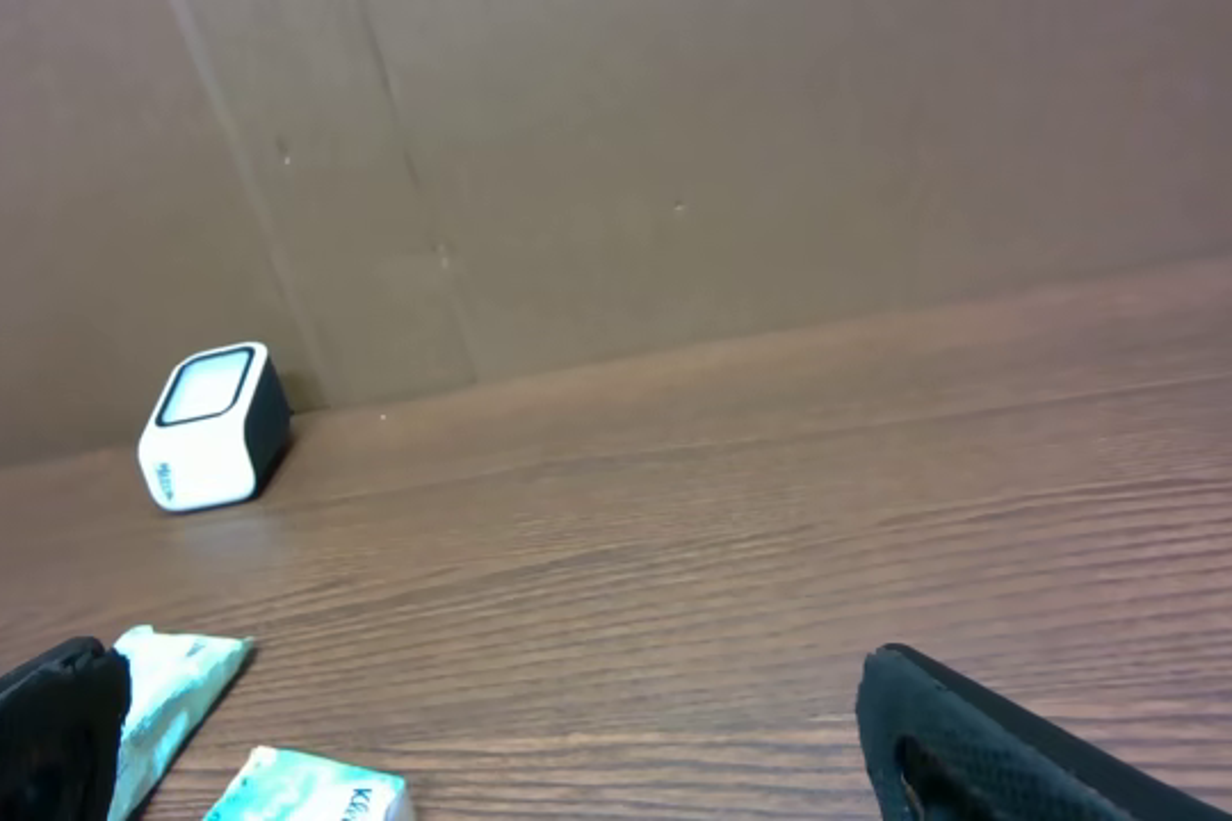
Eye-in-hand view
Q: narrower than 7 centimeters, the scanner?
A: No.
